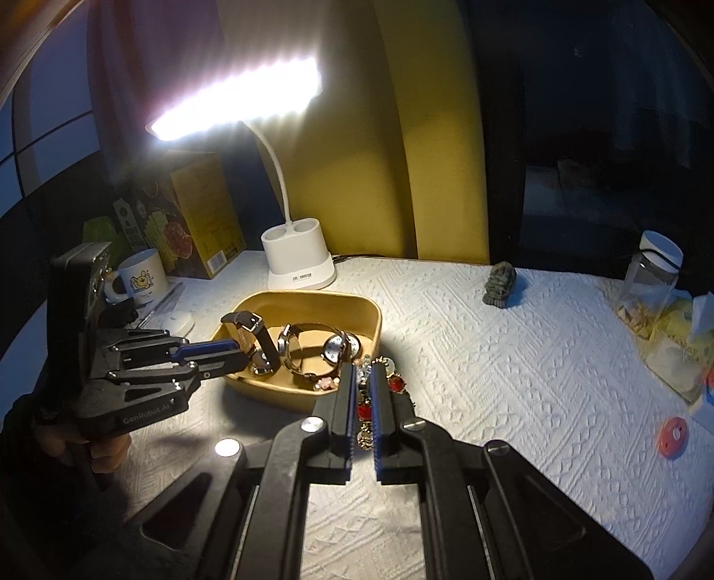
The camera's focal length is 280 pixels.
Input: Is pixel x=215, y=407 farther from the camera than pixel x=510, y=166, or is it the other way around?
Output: pixel x=510, y=166
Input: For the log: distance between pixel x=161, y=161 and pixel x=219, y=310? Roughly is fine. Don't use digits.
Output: twenty-seven centimetres
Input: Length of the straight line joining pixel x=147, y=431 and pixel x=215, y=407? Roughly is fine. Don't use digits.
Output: ten centimetres
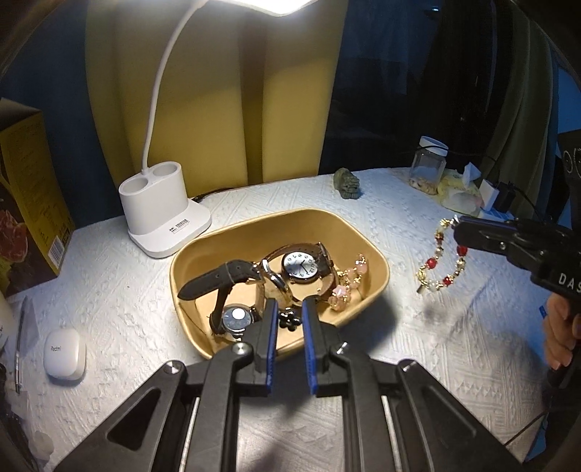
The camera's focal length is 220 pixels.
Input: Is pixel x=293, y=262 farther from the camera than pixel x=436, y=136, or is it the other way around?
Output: pixel x=436, y=136
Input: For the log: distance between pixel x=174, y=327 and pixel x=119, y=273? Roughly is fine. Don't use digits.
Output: eleven centimetres
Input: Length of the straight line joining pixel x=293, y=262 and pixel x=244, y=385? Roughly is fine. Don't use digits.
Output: sixteen centimetres
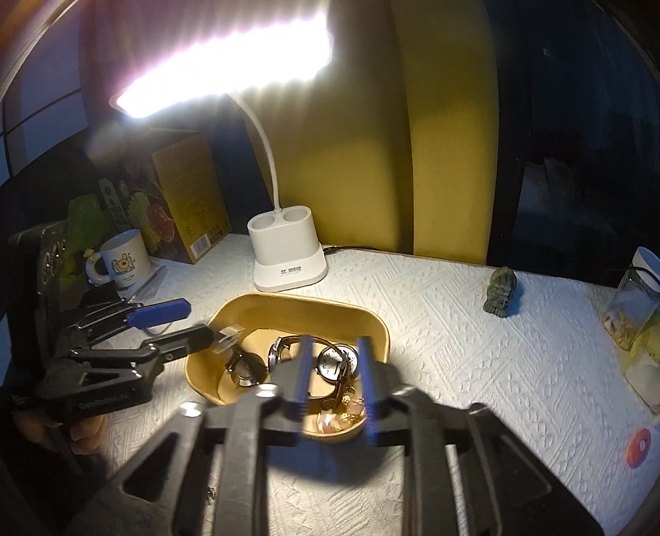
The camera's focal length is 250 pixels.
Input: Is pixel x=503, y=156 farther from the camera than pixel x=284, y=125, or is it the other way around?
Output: pixel x=284, y=125
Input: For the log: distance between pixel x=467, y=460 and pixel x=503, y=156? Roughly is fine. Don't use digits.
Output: twenty-eight centimetres
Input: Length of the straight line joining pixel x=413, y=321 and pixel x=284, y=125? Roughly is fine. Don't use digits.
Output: twenty-nine centimetres
